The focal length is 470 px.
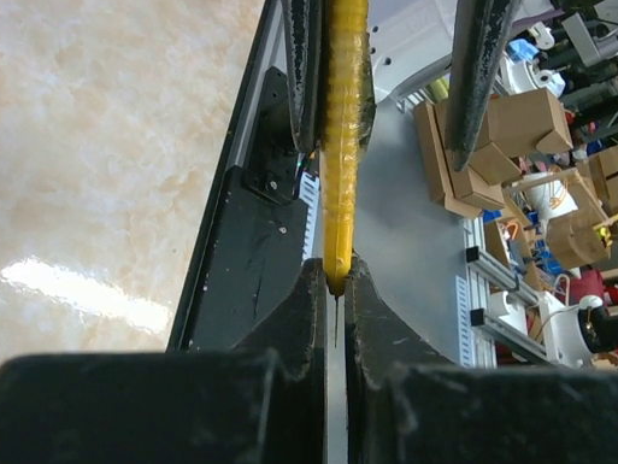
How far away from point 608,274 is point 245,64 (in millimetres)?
3536

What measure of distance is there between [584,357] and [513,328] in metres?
0.19

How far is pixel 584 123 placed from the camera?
433.4 cm

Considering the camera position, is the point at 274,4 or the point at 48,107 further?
the point at 274,4

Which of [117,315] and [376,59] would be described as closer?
[117,315]

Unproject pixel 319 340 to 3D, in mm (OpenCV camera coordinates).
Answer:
(2, 20, 86)

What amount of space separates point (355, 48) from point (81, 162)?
1.221 feet

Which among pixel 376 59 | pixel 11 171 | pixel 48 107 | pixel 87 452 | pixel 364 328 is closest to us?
pixel 87 452

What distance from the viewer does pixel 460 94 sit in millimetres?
107

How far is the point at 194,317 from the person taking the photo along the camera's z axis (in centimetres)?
44.8

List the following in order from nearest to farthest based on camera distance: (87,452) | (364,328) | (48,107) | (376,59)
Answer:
(87,452) < (364,328) < (48,107) < (376,59)

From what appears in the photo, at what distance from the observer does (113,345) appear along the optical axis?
39.0 cm

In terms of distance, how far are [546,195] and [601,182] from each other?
116.1 cm

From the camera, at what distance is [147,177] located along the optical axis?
45.7cm

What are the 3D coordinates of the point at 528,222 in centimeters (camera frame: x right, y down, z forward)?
(150.8, -6.6, 314.9)

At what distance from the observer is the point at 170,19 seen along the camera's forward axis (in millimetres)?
537

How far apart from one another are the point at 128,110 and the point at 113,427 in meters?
0.48

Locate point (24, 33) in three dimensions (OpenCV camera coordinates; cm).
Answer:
(-24.7, -17.3, 41.1)

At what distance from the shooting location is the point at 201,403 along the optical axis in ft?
0.11

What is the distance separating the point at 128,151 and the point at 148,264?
11.1cm

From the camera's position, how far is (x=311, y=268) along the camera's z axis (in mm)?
134

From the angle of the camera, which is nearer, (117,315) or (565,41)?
(117,315)

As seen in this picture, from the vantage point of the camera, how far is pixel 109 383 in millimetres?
34
